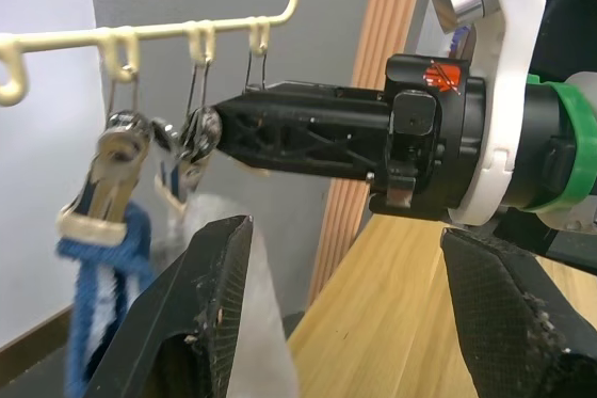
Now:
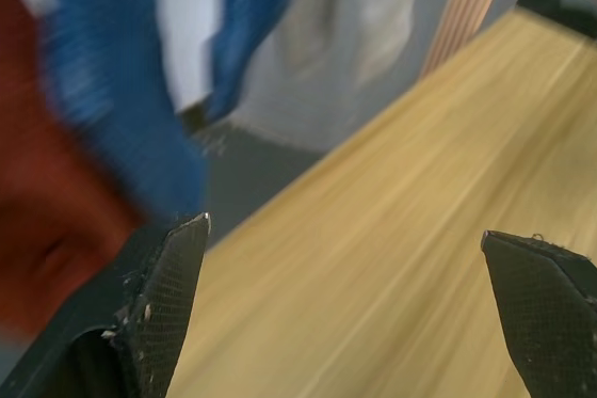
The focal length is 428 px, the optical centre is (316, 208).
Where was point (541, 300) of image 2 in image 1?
on the gripper
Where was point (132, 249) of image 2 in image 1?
on the gripper
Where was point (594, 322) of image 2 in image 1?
on the gripper
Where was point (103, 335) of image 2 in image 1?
on the gripper
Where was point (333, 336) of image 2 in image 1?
out of view
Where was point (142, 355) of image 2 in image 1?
on the gripper
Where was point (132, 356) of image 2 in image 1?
on the gripper
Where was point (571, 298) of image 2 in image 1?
on the gripper
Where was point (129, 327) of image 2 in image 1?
on the gripper
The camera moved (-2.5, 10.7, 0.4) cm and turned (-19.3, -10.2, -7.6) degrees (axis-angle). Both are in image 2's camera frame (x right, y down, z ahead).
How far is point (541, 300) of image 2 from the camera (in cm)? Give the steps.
In image 1: it moves with the camera, so can't triangulate
Depth ≈ 7.9 cm
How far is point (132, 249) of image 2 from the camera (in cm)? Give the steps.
In image 1: it moves with the camera, so can't triangulate
Depth ≈ 7.5 cm
